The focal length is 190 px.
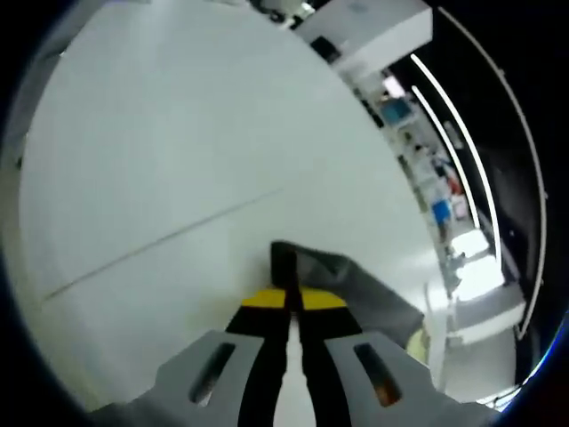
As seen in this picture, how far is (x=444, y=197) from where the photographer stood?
187.4cm

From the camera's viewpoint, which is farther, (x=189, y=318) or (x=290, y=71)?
(x=290, y=71)

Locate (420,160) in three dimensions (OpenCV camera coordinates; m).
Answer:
(1.535, -0.577, 1.846)

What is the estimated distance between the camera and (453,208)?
3728 millimetres

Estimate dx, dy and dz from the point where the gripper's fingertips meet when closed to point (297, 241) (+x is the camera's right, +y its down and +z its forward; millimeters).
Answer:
(7, -22, 39)

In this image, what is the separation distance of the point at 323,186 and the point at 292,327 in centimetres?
16.1

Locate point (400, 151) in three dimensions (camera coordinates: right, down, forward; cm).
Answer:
(128.8, -67.7, 191.7)

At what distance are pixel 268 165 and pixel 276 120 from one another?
0.08 meters

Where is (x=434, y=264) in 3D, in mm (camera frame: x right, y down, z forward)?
(695, 273, 704)

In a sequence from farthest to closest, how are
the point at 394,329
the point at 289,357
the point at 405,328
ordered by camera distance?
the point at 405,328 → the point at 394,329 → the point at 289,357

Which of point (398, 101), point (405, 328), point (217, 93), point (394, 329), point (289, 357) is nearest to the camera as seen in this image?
point (289, 357)

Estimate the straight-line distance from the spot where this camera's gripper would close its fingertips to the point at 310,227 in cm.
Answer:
7.0

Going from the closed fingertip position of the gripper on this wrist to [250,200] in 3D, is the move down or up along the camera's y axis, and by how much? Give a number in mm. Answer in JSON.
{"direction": "up", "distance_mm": 57}

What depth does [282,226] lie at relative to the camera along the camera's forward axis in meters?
0.16

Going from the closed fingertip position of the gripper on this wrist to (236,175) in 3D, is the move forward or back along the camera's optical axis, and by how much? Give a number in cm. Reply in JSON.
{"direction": "forward", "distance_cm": 2.1}

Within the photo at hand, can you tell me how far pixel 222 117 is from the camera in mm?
158

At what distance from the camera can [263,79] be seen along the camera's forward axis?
0.805 feet

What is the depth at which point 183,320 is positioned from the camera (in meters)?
0.08

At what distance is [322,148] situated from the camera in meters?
0.27

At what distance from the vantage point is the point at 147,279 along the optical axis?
0.07 m

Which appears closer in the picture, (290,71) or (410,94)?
(290,71)

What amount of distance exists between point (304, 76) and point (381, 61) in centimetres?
281.5

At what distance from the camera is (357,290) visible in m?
0.19

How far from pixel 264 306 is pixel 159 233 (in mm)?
72

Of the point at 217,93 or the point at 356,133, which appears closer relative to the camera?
the point at 217,93

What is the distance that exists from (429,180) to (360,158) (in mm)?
2219

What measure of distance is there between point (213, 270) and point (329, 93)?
53.9cm
